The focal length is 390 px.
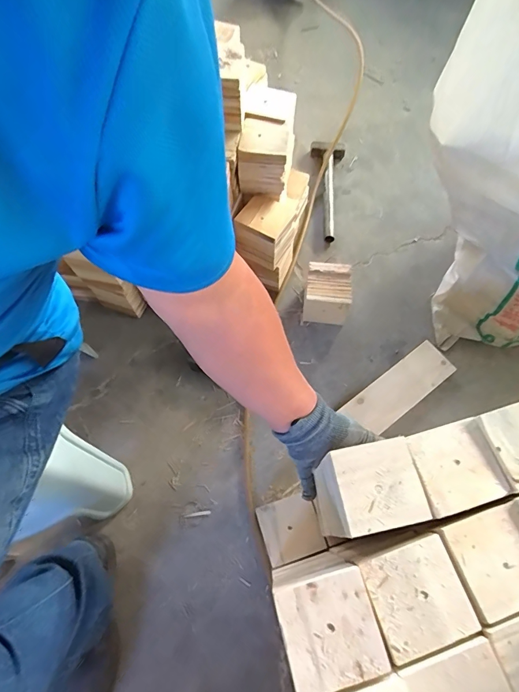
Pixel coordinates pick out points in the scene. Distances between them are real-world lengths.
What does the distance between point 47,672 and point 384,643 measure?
1.210 ft

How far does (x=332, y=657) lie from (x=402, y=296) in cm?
75.0

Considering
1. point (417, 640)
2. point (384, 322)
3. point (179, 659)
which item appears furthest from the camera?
point (384, 322)

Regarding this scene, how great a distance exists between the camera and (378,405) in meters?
0.777

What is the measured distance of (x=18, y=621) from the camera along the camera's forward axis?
1.413ft

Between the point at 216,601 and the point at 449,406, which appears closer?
the point at 216,601

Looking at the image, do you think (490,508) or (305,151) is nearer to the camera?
(490,508)

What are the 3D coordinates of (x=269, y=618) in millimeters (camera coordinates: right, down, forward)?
(17, 445, 632)

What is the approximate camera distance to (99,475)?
0.638 m

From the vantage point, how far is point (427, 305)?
36.00 inches

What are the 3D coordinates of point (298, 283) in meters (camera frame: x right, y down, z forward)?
(0.092, -0.145, 0.934)

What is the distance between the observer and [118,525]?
2.290 feet

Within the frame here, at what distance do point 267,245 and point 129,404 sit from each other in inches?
16.55

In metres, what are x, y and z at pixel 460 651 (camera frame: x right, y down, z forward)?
(0.190, 0.289, 0.359)

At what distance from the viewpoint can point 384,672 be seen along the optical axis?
14.17 inches

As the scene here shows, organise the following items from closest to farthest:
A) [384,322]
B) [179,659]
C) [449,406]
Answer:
[179,659]
[449,406]
[384,322]

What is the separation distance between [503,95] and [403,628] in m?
0.737

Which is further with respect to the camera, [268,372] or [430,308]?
[430,308]

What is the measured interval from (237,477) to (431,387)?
43.4 cm

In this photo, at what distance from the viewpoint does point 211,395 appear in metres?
0.793

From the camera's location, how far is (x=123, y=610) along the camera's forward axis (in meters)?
0.633

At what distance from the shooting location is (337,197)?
3.597 ft

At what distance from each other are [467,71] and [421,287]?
1.463 ft
